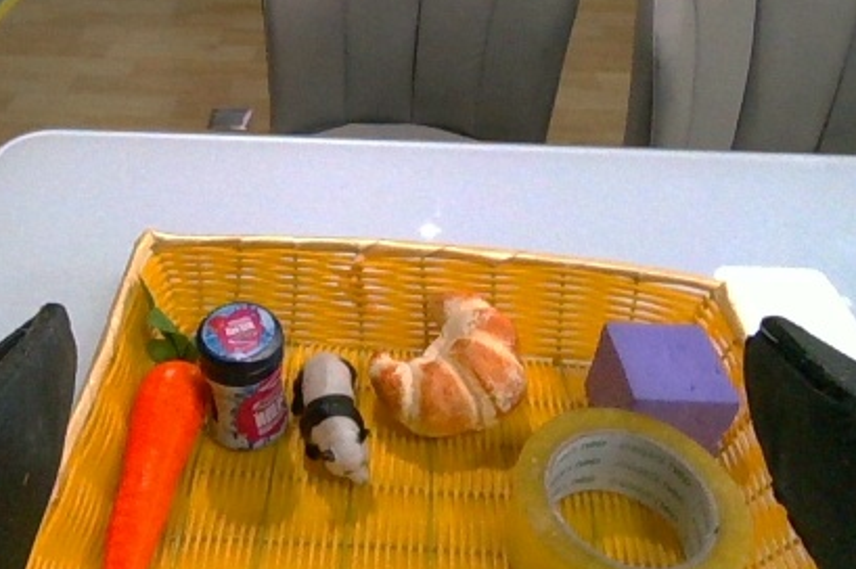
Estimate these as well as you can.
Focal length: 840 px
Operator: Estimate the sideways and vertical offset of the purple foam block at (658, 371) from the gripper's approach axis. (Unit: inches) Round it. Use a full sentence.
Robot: It's 7 inches to the right and 10 inches down in the gripper's frame.
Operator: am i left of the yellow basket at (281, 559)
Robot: Nope
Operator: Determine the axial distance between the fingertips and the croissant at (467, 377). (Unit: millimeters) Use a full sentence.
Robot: Moving straight along its axis, the tool tip reaches the level of the croissant at (467, 377) after 276 millimeters.
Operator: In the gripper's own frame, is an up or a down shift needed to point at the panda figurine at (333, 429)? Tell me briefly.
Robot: The gripper should go down.
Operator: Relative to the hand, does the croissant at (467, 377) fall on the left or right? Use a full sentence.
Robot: Aligning the TCP with the croissant at (467, 377) requires a shift to the right.
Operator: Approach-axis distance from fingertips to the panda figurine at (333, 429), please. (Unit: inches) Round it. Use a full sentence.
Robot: The panda figurine at (333, 429) lies ahead of the gripper tips, along the gripper axis, by 10 inches.
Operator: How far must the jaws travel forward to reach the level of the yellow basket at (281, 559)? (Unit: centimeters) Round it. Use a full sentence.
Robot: Looking down the gripper's axis, the fingertips are behind the yellow basket at (281, 559) by 19 centimeters.
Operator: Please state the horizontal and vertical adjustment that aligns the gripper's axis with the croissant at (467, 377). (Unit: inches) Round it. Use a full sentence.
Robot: The gripper should go 3 inches to the right and 11 inches down.
